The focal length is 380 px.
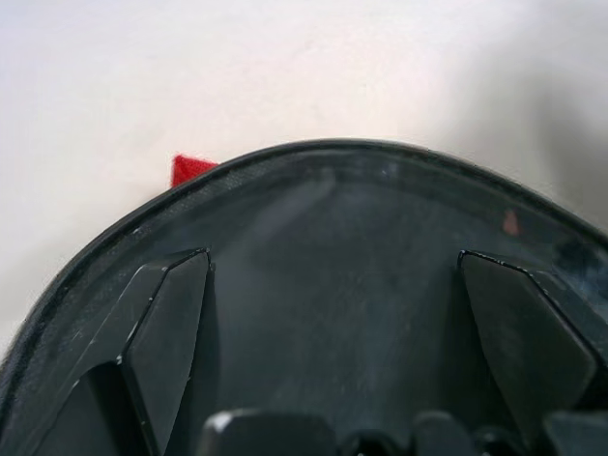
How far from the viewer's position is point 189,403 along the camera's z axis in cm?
8.7

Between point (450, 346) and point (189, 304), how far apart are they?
0.065 m

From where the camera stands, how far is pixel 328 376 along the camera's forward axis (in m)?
0.092

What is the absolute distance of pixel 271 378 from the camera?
0.092 meters

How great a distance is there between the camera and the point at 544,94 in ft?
0.564

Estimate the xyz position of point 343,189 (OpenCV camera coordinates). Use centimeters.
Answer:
(1.3, -1.2, 12.5)

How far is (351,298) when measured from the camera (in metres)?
0.106

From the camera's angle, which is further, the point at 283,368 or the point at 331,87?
the point at 331,87

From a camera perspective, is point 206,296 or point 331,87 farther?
point 331,87

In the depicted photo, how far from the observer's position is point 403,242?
0.379 ft

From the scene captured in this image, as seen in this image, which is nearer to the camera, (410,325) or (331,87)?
(410,325)

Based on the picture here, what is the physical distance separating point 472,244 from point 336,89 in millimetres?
99

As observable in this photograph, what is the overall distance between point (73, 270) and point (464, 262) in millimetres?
106

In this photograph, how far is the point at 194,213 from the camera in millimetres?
117

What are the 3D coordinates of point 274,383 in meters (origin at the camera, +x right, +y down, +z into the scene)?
(-0.007, 0.037, 0.091)

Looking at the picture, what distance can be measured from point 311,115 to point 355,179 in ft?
0.176

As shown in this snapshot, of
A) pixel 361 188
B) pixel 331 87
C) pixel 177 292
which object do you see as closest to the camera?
pixel 177 292

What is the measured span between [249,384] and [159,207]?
5.9cm

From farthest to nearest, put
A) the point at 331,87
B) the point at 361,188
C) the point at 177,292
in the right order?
the point at 331,87 > the point at 361,188 > the point at 177,292

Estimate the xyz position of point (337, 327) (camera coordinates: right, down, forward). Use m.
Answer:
(0.009, 0.026, 0.101)

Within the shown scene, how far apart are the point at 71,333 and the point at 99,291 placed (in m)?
0.012

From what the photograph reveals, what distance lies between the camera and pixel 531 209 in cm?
11.5

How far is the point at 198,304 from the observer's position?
9.6 cm
